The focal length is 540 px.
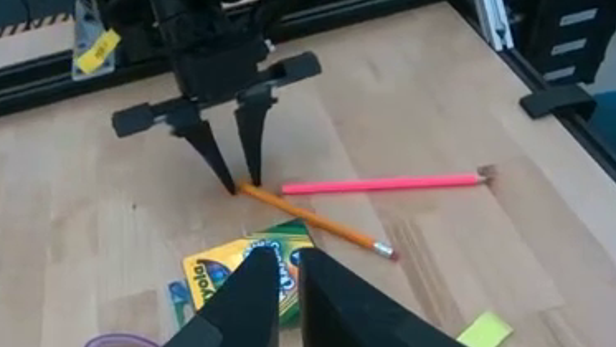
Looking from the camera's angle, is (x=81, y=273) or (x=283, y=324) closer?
(x=283, y=324)

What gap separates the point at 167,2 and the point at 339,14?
0.27m

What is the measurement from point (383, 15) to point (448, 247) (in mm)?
324

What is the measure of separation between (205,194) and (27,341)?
0.19 m

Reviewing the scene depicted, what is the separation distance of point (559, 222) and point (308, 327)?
0.38m

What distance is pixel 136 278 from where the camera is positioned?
1.375ft

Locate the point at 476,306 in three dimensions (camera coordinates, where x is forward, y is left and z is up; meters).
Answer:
(0.386, -0.115, -0.092)

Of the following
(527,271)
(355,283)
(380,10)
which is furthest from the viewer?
(380,10)

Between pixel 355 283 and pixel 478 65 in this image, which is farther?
pixel 478 65

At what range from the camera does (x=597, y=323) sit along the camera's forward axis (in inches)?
14.67

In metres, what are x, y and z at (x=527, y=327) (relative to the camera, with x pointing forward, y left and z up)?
(0.373, -0.144, -0.103)

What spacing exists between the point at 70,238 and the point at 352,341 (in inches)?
17.30

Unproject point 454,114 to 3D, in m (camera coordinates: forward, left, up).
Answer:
(0.518, -0.134, 0.054)

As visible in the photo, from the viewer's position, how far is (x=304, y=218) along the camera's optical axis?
447 mm

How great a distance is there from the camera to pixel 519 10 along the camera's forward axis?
0.70 meters

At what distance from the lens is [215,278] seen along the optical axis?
383 mm

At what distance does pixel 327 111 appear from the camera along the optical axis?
21.08 inches

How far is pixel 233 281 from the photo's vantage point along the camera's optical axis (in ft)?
0.29

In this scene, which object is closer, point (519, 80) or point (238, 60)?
point (238, 60)

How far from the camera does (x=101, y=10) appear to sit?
529 mm

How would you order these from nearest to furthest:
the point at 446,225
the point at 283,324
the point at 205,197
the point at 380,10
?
the point at 283,324 → the point at 446,225 → the point at 205,197 → the point at 380,10

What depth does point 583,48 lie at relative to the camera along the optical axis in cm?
73.9

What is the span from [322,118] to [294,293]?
0.691ft
